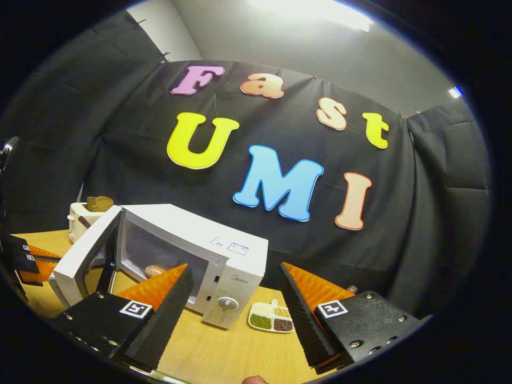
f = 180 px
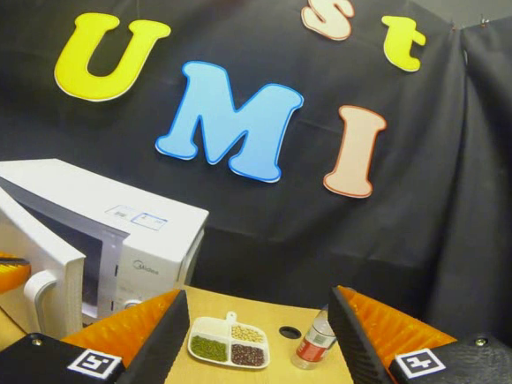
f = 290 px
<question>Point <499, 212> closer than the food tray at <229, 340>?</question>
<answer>No.</answer>
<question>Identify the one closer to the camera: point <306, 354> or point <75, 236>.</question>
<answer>Point <75, 236>.</answer>
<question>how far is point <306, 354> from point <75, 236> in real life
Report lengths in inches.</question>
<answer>16.9 inches.</answer>
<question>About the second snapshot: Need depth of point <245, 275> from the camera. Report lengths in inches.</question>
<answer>29.7 inches.</answer>
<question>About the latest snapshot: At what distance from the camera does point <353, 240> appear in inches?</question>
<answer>30.6 inches.</answer>
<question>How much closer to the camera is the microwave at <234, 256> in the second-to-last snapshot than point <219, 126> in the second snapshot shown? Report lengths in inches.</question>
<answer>15.4 inches.</answer>
